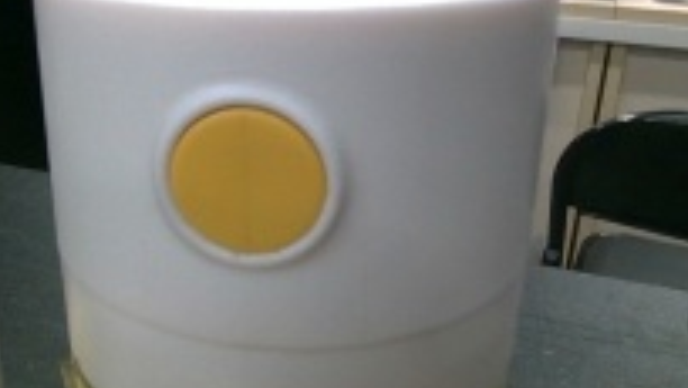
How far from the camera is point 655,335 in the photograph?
244mm

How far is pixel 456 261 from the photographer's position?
0.239 feet

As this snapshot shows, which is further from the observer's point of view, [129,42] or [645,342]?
[645,342]

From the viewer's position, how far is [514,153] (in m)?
0.074

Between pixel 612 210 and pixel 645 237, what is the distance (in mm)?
380

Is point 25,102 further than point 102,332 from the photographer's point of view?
Yes

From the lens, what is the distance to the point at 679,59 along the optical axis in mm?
1358

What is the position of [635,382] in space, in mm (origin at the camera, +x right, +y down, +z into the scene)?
(82, 53, 222)

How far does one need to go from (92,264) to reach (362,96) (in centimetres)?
3.4

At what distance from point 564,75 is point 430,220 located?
1425 millimetres

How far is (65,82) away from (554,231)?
935 mm

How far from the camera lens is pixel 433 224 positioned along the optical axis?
69 mm

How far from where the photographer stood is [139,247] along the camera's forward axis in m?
0.069

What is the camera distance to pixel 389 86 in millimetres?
62

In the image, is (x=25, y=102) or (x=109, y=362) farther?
(x=25, y=102)

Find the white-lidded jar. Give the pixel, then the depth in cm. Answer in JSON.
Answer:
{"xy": [288, 247], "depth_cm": 6.6}

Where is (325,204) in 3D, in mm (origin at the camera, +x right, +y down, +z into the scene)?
(-2, 1, 64)

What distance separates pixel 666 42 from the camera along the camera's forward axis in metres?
1.340
